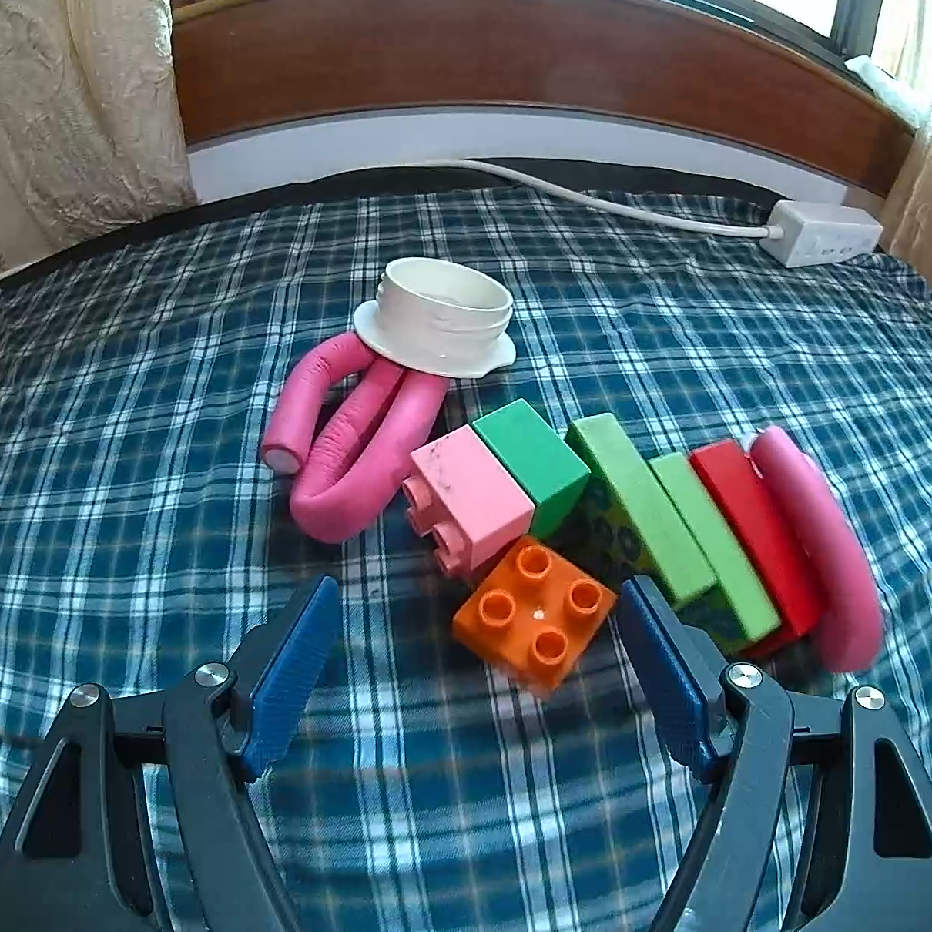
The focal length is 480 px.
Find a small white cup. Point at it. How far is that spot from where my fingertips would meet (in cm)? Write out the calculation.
Where the fingertips would meet: at (474, 576), depth ≈ 13.1 cm
Small white cup: at (437, 318), depth ≈ 15.4 cm
Forward = object depth − fingertip depth = 15.4 − 13.1 = 2.3 cm
Right of the fingertips ≈ -1.3 cm
Down from the fingertips ≈ -8.0 cm
Distance = √(forward² + right² + down²) = √(2.3² + (-1.3)² + (-8.0)²) = 8.4 cm
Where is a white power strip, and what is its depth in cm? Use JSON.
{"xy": [818, 234], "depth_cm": 25.3}
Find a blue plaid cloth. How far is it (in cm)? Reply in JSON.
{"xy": [69, 509], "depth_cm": 13.7}
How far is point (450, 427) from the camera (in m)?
0.170
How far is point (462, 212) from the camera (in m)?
0.268
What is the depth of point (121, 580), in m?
0.124
